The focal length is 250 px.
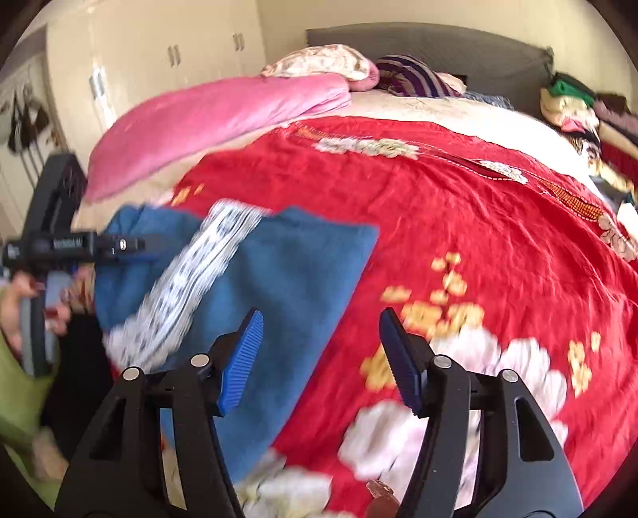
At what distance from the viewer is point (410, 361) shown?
7.7 centimetres

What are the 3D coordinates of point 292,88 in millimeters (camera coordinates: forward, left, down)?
(724, 91, -587)

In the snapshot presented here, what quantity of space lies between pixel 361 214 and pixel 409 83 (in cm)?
133.4

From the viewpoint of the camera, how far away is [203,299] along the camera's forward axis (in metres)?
0.183

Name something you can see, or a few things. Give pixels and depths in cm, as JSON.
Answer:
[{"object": "strip", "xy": [191, 279], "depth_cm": 19.4}, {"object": "pink quilt", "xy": [207, 124], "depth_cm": 62.0}, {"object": "pants", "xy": [287, 271], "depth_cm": 18.8}, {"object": "bedspread", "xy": [479, 223], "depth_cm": 24.5}, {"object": "striped pillow", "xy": [415, 76], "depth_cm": 107.8}]

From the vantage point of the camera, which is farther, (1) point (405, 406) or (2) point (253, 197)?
(2) point (253, 197)

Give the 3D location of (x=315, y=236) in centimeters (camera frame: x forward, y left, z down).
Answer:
(20.9, 0.2, -1.5)

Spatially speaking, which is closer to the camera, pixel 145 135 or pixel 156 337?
pixel 156 337

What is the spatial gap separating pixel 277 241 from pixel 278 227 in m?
0.019

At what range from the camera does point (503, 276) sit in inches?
7.29

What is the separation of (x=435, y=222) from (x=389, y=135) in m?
0.332

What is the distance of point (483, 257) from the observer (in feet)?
0.680

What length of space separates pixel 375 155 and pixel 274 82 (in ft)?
2.097

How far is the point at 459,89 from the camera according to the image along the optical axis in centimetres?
118.9

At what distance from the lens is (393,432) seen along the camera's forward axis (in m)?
0.115

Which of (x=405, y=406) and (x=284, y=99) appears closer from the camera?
(x=405, y=406)

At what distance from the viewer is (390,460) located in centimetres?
10.2

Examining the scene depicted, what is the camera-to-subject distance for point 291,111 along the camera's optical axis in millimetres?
744
